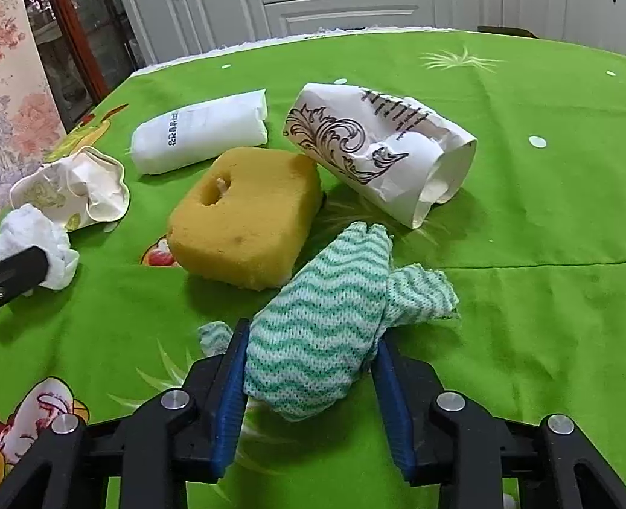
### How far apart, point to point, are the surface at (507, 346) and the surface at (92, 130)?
Around 40.4 cm.

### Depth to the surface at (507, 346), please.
It's roughly 12.1 cm from the lens.

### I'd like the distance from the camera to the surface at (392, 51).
Somewhere near 30.1 cm.

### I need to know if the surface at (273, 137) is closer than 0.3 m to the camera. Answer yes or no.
yes

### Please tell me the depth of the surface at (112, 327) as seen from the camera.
That's 16.0 cm.

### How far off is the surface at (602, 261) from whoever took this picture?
It's about 13.1 cm away.

